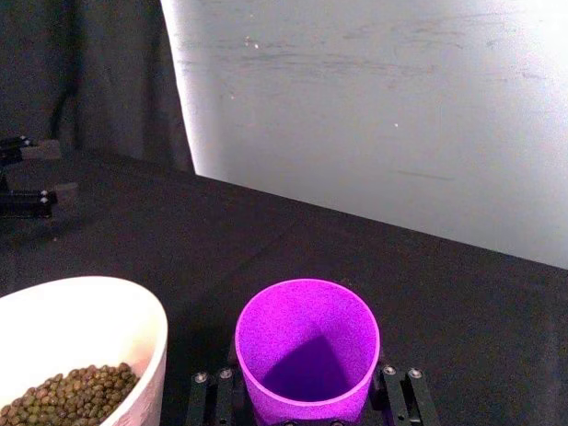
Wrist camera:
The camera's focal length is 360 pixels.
Prompt: Tell me how far it is between the cup at (307, 350) and pixel (550, 379).
Response: around 19.4 centimeters

Prompt: Camera-to-pixel (461, 85) range?
Response: around 59.2 centimeters

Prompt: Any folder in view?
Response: no

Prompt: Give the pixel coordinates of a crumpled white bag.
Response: can't see any crumpled white bag

